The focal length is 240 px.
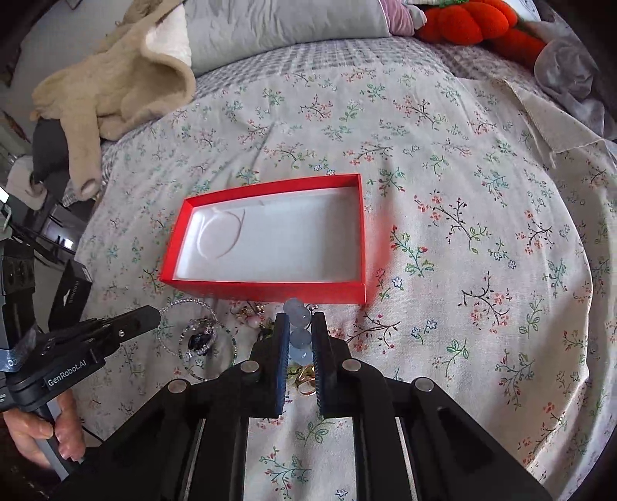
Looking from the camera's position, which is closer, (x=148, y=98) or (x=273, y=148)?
(x=273, y=148)

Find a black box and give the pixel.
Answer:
(71, 295)

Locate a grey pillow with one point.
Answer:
(285, 27)

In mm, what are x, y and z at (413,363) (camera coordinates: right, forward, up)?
(89, 161, -82)

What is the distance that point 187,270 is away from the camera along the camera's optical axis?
215 millimetres

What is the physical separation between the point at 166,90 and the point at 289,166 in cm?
61.3

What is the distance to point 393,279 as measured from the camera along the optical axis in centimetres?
19.0

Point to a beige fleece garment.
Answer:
(112, 80)

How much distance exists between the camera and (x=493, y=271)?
0.165 m

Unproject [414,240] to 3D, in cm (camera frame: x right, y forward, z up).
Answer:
(10.4, 20.0, 1.9)

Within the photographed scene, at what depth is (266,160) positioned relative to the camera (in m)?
0.295

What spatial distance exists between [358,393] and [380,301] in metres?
0.129

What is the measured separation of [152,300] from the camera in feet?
0.874

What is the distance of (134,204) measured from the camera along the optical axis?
37.5 cm

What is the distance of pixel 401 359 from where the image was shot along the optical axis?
0.166 meters

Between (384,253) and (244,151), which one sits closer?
(384,253)

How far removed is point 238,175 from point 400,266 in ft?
0.768

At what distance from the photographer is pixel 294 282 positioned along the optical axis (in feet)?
0.528

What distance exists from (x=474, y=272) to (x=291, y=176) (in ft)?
0.730

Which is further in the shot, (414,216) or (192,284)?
(414,216)
